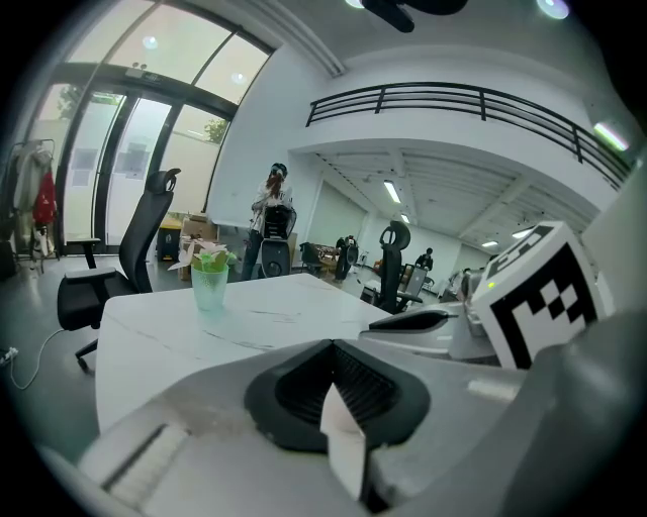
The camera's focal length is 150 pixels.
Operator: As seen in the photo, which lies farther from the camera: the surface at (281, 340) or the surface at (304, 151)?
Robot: the surface at (304, 151)
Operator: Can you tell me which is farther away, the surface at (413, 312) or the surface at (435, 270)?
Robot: the surface at (435, 270)
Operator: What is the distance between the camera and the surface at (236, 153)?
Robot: 1.93 m
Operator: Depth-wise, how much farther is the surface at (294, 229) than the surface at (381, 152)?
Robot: 1.14 m
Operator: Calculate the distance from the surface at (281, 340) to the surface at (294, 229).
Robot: 3.18 m
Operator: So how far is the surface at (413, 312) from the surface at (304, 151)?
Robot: 3.24 m
